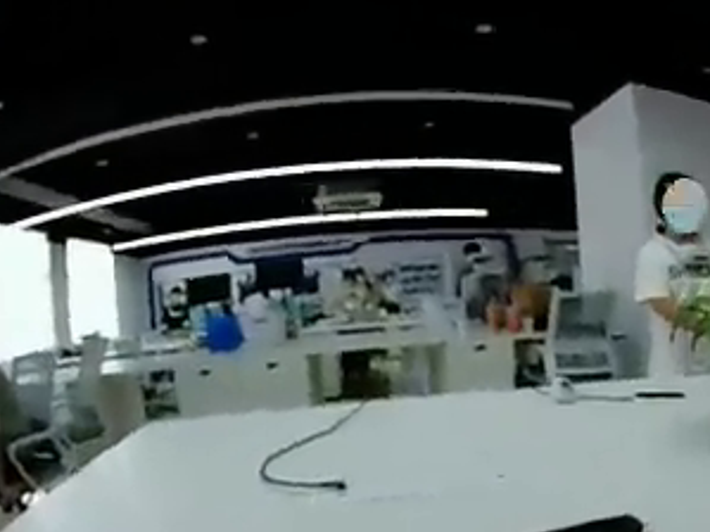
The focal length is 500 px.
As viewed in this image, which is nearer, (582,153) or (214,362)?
(214,362)

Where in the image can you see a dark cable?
[267, 473]

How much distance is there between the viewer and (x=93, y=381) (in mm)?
2458

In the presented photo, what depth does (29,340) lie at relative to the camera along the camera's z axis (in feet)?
13.053

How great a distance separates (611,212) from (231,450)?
10.173 ft

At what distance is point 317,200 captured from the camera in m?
5.106

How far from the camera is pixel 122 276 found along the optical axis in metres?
5.249

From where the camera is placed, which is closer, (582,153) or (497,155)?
(582,153)

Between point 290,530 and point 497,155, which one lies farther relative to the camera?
point 497,155

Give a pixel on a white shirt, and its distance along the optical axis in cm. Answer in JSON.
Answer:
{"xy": [677, 262], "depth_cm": 160.7}

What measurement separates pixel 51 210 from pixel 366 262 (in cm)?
327.9

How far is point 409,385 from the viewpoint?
3221 mm

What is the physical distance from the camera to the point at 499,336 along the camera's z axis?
2712mm

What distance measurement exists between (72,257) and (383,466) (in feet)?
16.835

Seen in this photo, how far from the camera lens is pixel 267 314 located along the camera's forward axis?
3424 millimetres

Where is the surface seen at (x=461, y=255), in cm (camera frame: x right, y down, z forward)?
(102.9, -11.6, 483.4)

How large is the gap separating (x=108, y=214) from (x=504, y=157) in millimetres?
4211

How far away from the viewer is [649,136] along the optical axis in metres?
2.800

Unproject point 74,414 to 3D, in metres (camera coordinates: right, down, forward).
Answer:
(-1.501, 0.657, 2.265)
